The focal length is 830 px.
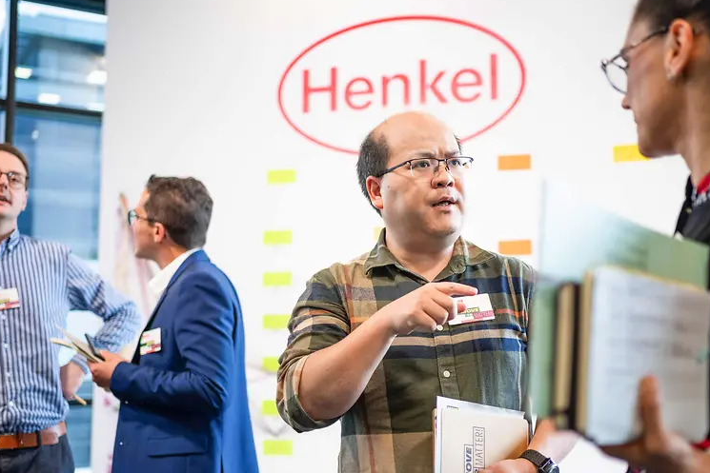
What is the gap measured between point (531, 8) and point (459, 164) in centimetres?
273

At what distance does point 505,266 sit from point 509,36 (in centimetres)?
276

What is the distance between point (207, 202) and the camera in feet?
9.93

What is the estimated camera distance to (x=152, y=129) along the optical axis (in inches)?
193

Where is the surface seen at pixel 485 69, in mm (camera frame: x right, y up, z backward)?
(692, 884, -4379)

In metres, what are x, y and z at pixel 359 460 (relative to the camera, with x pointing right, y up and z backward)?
(0.01, -0.46, -1.74)

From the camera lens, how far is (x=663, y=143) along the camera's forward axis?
1088 millimetres

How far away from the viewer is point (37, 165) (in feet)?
20.3

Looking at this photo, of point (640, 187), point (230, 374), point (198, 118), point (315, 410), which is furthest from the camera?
point (198, 118)

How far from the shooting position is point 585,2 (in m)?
4.23

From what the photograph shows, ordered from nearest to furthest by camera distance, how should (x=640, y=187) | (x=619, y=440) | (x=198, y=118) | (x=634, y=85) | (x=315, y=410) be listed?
(x=619, y=440) < (x=634, y=85) < (x=315, y=410) < (x=640, y=187) < (x=198, y=118)

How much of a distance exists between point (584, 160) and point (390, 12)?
4.44 feet

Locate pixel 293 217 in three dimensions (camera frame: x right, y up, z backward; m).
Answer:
(-0.34, 0.10, -4.61)

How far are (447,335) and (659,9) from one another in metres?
0.90

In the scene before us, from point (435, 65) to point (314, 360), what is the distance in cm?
312

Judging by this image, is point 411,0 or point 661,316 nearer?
point 661,316

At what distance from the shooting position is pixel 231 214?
15.5 ft

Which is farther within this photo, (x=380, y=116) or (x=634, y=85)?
(x=380, y=116)

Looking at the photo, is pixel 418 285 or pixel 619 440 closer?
pixel 619 440

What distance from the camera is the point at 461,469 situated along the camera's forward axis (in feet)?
5.16

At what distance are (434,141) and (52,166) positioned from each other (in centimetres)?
498

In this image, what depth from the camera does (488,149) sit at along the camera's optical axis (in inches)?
170

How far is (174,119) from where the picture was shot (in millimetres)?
4869
